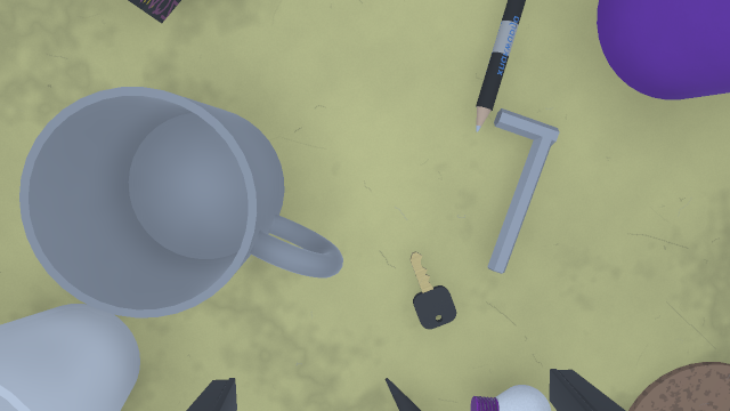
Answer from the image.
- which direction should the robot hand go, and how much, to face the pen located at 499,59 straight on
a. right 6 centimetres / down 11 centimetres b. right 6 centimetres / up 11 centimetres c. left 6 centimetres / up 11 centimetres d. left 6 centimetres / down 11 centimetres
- b.
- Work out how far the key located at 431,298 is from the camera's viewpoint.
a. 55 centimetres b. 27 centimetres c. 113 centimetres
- b.
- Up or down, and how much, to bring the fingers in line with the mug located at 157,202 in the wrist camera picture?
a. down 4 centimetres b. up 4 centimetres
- b.
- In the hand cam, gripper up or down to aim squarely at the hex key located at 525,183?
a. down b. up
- b.
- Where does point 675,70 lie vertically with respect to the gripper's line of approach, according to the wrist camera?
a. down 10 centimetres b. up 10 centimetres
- b.
